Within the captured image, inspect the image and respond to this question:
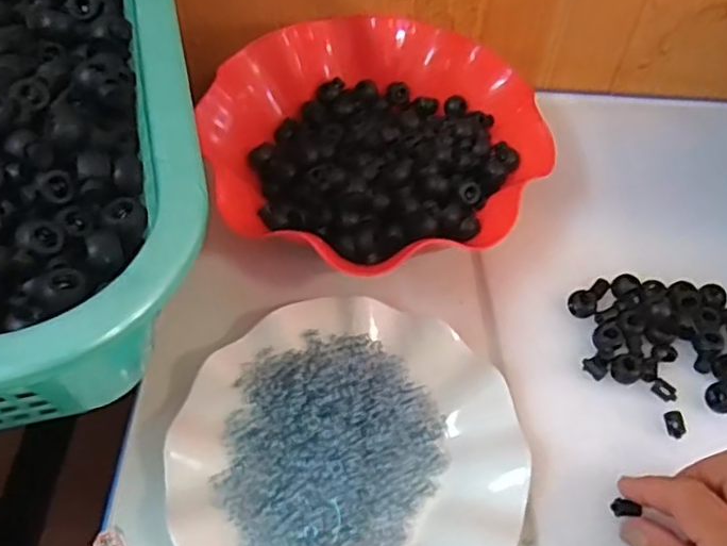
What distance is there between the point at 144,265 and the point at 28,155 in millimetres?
111

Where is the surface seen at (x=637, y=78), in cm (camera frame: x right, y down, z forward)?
(22.7, -16.1, 54.7)

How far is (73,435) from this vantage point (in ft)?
1.752

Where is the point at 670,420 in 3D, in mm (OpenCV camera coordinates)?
(175, 84, 376)

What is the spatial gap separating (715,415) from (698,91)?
30.7 centimetres

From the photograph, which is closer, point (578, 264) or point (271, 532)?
point (271, 532)

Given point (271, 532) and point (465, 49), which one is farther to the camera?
point (465, 49)

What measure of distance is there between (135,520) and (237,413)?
0.073m

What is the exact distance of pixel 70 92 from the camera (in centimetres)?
30.1

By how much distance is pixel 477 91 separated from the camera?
494 millimetres

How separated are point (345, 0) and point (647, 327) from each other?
316mm

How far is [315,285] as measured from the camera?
0.437 meters

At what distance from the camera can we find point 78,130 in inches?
11.02

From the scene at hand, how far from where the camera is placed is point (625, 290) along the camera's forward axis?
42.0 centimetres

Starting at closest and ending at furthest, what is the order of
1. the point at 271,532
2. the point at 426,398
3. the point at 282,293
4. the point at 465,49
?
the point at 271,532
the point at 426,398
the point at 282,293
the point at 465,49

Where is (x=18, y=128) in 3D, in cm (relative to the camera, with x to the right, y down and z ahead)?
(-14.1, -5.9, 28.2)

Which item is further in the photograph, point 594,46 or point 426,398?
point 594,46

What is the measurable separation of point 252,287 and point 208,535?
0.159 m

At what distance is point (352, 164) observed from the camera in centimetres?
44.5

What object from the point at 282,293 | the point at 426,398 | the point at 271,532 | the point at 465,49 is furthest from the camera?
the point at 465,49

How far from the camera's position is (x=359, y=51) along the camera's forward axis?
19.68 inches

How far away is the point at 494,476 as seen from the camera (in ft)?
1.309

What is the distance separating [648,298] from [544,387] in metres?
0.092
